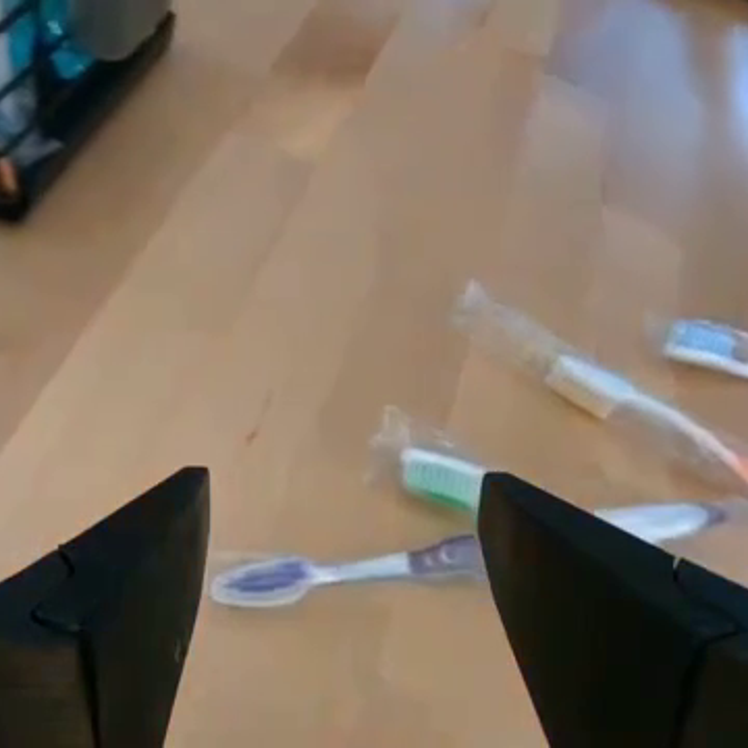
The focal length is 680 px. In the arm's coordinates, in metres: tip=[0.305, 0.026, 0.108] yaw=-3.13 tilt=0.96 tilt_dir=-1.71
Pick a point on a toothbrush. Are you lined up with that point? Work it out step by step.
Toothbrush: pixel (599, 391)
Spot straight below the gripper: (236, 652)
Offset right in the image: about 0.140 m
Offset up in the image: about 0.100 m
Image right, in the arm's axes = (cos(yaw), sin(yaw)) = (cos(-3.13), sin(-3.13)) = (-1.000, -0.012)
Image up, in the arm's axes = (-sin(yaw), cos(yaw)) = (0.012, -1.000)
Move = offset right * image right + offset up * image up = 0.140 * (-1.000, -0.012) + 0.100 * (0.012, -1.000) = (-0.139, -0.102) m
Target = tip + move = (0.305, 0.026) + (-0.139, -0.102) = (0.166, -0.076) m
Distance to move = sqrt((-0.139)^2 + (-0.102)^2) = 0.172 m
Lined up (within 0.02 m)? 0.172 >= 0.02, so no
